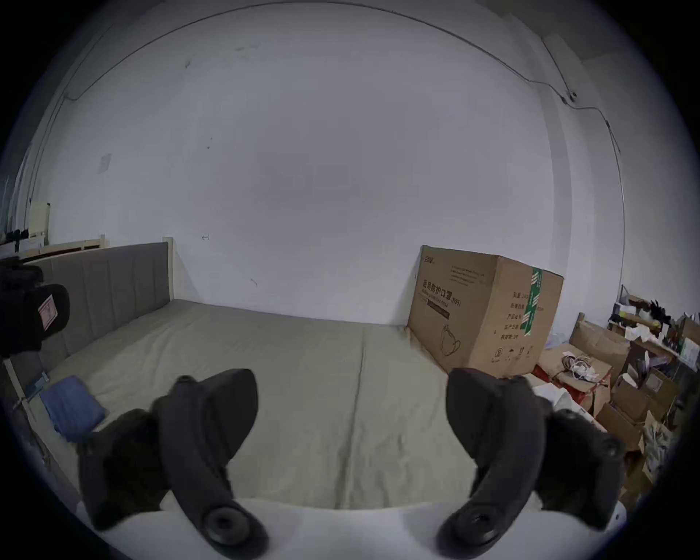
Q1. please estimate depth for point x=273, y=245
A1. The distance from the camera to point x=273, y=245 is 103.4 cm.

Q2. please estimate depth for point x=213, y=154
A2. The distance from the camera to point x=213, y=154 is 87.8 cm.

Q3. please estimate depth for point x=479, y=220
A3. The distance from the camera to point x=479, y=220 is 109.5 cm.

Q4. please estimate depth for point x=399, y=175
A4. The distance from the camera to point x=399, y=175 is 102.8 cm.

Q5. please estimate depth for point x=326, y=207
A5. The distance from the camera to point x=326, y=207 is 102.8 cm.

